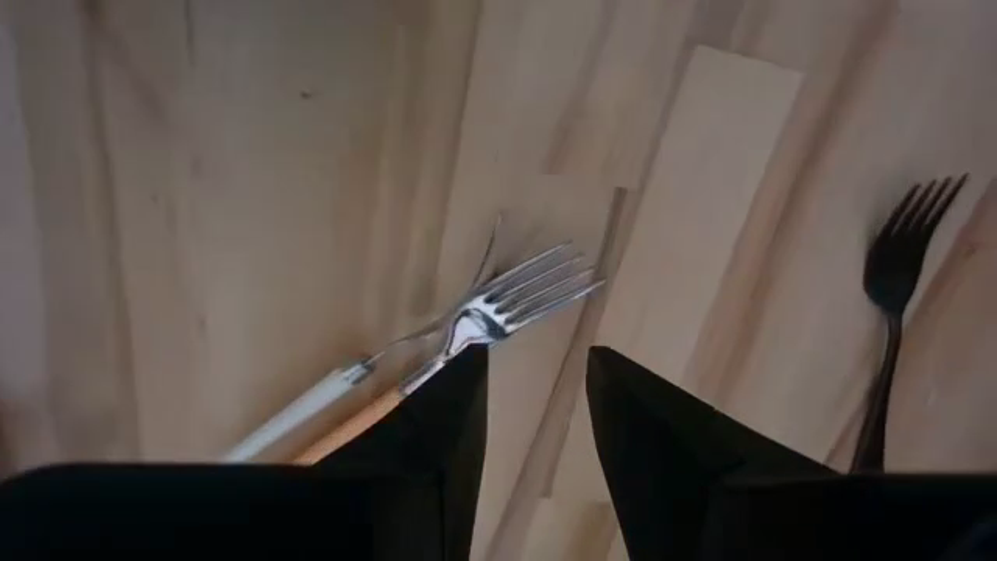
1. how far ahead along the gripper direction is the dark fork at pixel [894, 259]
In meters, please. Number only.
0.097
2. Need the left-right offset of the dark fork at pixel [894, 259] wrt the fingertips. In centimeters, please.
right 14.9
